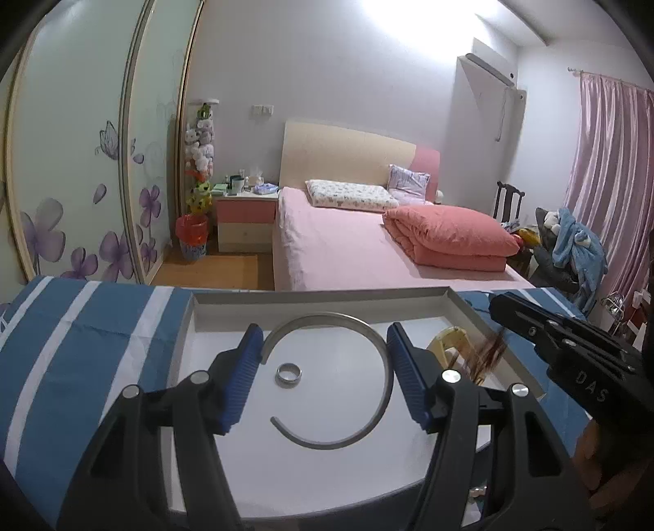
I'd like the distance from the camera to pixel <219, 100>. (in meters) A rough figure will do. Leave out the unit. 1.5
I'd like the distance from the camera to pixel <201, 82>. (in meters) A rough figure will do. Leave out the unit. 1.4
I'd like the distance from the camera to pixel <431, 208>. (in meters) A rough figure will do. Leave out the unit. 1.3
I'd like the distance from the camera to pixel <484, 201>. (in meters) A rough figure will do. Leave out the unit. 2.5
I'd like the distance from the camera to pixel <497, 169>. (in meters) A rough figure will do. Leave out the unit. 2.4
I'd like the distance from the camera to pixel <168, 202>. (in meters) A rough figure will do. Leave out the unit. 1.6
